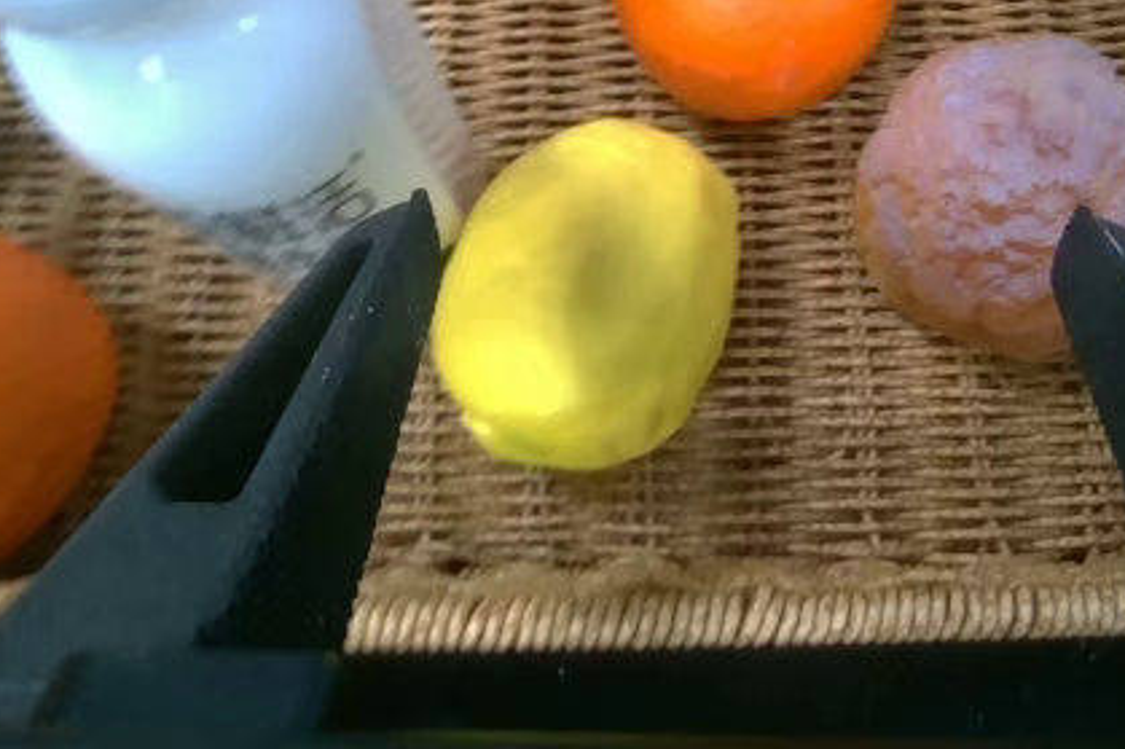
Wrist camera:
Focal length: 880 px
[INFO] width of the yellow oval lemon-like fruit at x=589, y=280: 6 centimetres
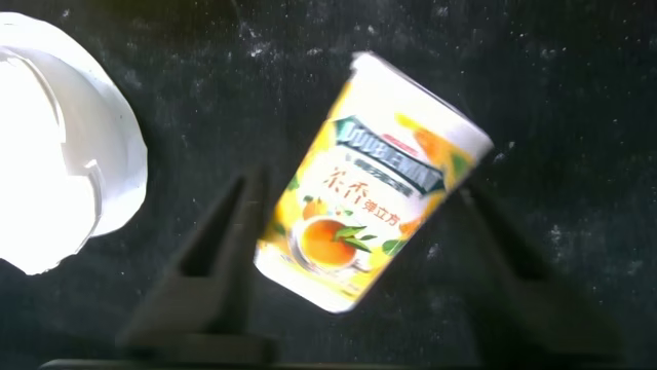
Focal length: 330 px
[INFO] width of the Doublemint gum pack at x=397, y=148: 4 centimetres
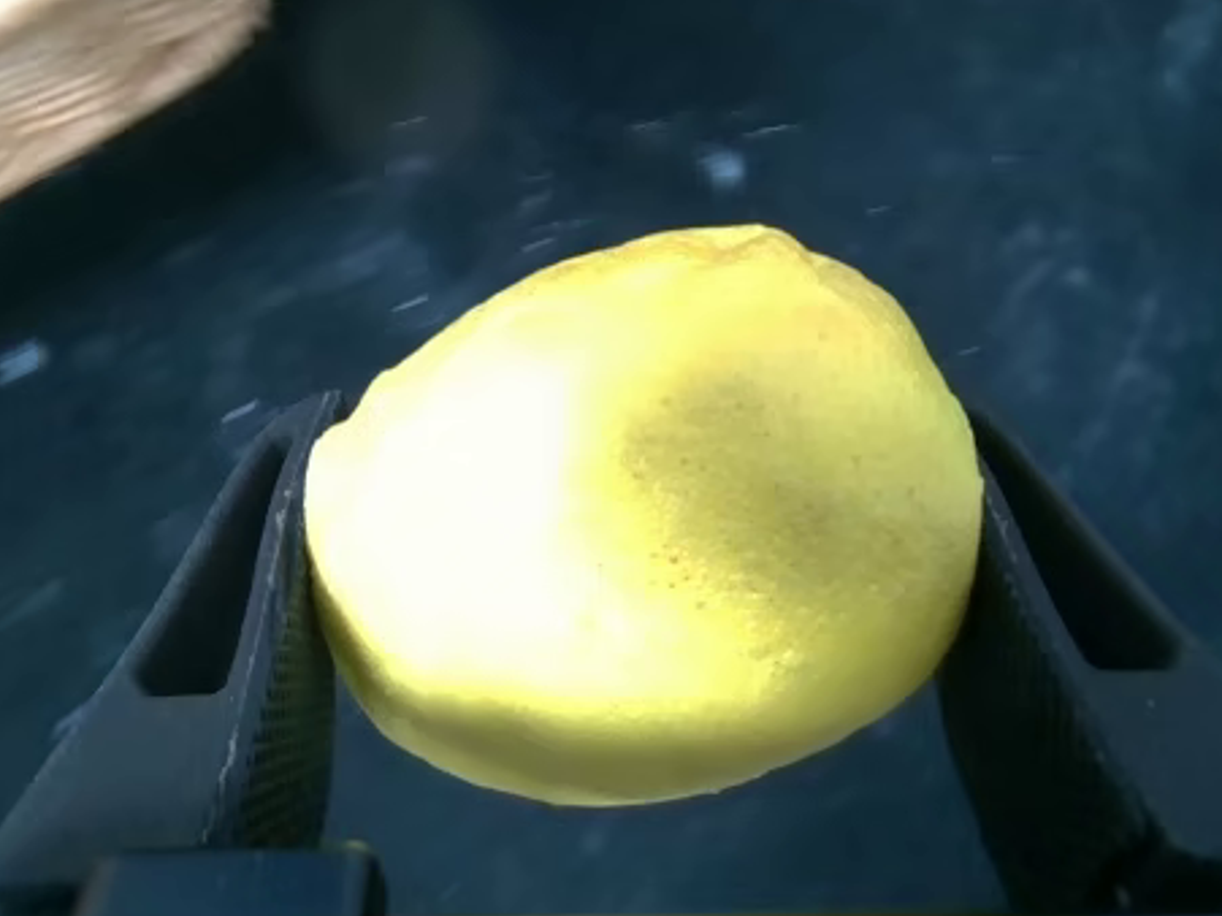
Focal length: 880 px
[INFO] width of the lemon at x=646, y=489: 7 centimetres
